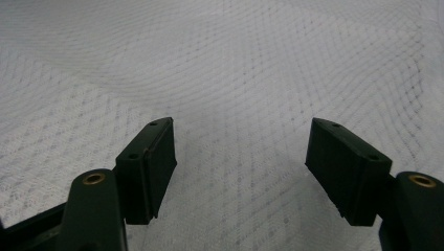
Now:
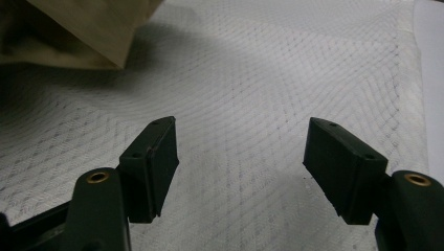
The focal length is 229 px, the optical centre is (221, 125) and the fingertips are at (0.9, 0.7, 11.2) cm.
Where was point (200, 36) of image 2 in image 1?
[209, 12]
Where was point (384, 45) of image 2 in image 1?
[409, 34]
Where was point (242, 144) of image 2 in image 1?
[254, 135]
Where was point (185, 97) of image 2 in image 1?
[192, 80]
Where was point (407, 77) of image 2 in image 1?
[434, 71]
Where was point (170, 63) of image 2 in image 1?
[176, 40]
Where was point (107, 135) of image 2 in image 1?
[107, 117]
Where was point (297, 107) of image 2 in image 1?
[314, 97]
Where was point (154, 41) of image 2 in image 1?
[158, 15]
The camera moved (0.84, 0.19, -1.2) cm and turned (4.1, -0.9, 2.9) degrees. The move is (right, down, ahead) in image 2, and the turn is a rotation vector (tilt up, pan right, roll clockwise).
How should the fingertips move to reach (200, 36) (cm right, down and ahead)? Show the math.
In image 1: (209, 12)
Lens distortion: small
Without the rotation = (209, 12) rotated by (-4.1, 0.9, -2.9) degrees = (208, 32)
Parallax in x = 208 − 200 = 8 px, too small to triangulate
Depth ≈ 21.0 cm
Right of the camera = (x − centre x) × depth ÷ focal length = (200 − 221) × 21.0 ÷ 229 = -1.9 cm
Down from the camera = (y − centre y) × depth ÷ focal length = (36 − 125) × 21.0 ÷ 229 = -8.2 cm
From the fingertips = (right, down, depth) − fingertips = (-1.9, -8.2, 21.0) − (0.9, 0.7, 11.2) = (-2.8, -8.9, 9.8) cm
If I closed now, would that point be between the fingertips? no
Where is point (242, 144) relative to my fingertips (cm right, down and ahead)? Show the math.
In image 1: (254, 135)
Lens distortion: small
Without the rotation = (254, 135) rotated by (-4.1, 0.9, -2.9) degrees = (259, 150)
Parallax in x = 259 − 242 = 17 px
Pixels from centre = 259 − 221 = 38 px
Depth = (focal length × move right − pixels from centre × move ahead) ÷ parallax = (229 × 0.84 − 38 × (-1.2)) ÷ 17 = (192.36 − (-45.6)) ÷ 17 = 237.96 ÷ 17 = 14.0 cm
Right of the camera = (x − centre x) × depth ÷ focal length = (242 − 221) × 14.0 ÷ 229 = 1.3 cm
Down from the camera = (y − centre y) × depth ÷ focal length = (144 − 125) × 14.0 ÷ 229 = 1.2 cm
From the fingertips = (right, down, depth) − fingertips = (1.3, 1.2, 14.0) − (0.9, 0.7, 11.2) = (0.4, 0.5, 2.8) cm
If I closed now, would that point be between the fingertips? no
